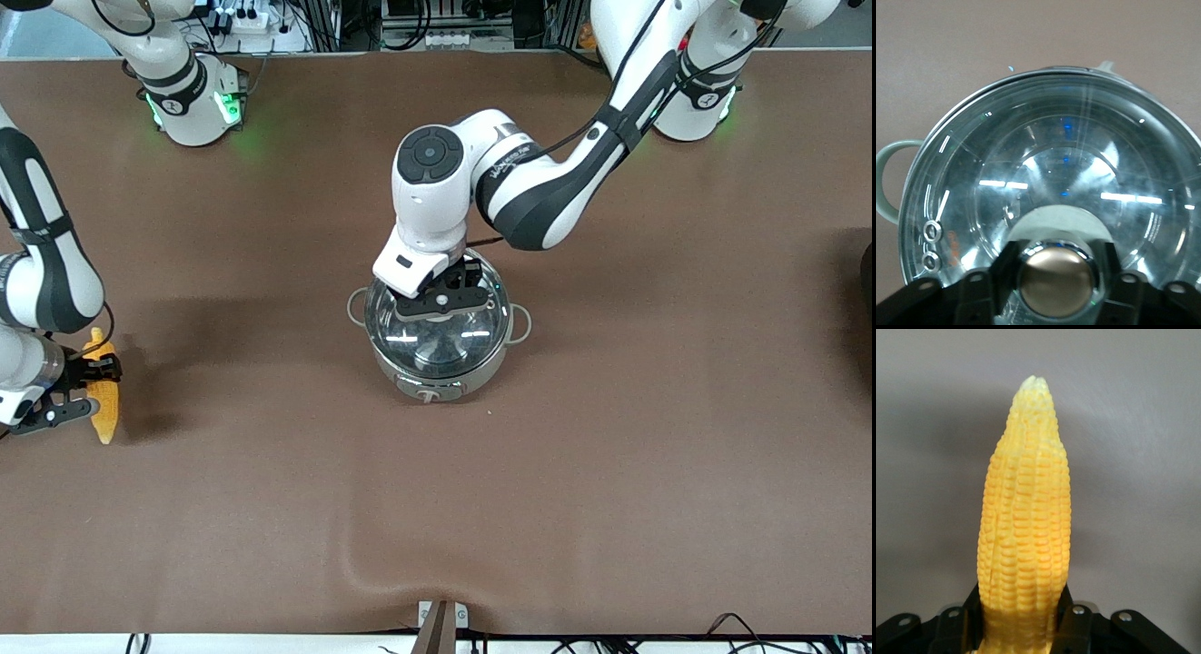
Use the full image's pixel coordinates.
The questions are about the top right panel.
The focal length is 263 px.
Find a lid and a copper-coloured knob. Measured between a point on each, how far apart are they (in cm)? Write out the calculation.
Lid: at (1063, 170), depth ≈ 21.7 cm
Copper-coloured knob: at (1056, 279), depth ≈ 13.5 cm
Gap across the image ≈ 5.5 cm
Depth gap = 21.7 - 13.5 = 8.2 cm
Distance = √(gap across the image² + depth gap²) = √(5.5² + 8.2²) = 9.9 cm
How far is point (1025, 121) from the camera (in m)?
0.205
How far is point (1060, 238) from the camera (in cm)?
14.3
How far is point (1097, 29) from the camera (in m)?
0.307
